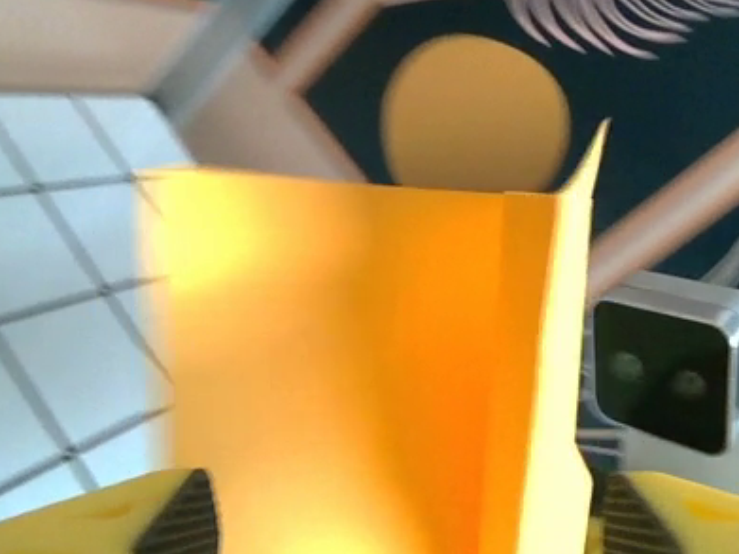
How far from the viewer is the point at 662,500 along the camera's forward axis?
0.08m

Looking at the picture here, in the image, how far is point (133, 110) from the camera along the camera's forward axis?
2.441 feet

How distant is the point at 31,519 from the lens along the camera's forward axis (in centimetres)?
8.0

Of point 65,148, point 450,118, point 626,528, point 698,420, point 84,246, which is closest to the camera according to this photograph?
point 626,528

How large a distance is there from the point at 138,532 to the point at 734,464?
0.19 metres

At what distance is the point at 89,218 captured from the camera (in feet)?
2.01

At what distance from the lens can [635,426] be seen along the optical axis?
22.1 centimetres

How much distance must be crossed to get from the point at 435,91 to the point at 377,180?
108 millimetres

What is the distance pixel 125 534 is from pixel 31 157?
23.53 inches

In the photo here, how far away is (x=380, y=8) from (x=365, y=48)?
0.135ft

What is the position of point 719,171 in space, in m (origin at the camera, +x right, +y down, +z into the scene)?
(0.293, -0.089, 0.610)

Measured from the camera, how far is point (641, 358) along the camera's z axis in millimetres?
212

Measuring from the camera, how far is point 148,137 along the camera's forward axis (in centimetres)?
73.3

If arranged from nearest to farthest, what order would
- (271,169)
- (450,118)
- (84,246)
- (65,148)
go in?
(84,246) < (65,148) < (450,118) < (271,169)

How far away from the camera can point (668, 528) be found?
78 mm

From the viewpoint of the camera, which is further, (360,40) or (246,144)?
(246,144)

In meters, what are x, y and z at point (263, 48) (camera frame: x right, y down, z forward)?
(-0.112, -0.242, 0.782)

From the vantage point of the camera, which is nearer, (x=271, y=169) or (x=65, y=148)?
(x=65, y=148)

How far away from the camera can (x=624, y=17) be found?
0.62 metres

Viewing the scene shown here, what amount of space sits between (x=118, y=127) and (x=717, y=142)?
0.54 m

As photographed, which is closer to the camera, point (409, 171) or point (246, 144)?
point (409, 171)

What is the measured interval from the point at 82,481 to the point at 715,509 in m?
0.46

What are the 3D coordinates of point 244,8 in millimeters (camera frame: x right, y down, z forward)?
(-128, -276, 759)
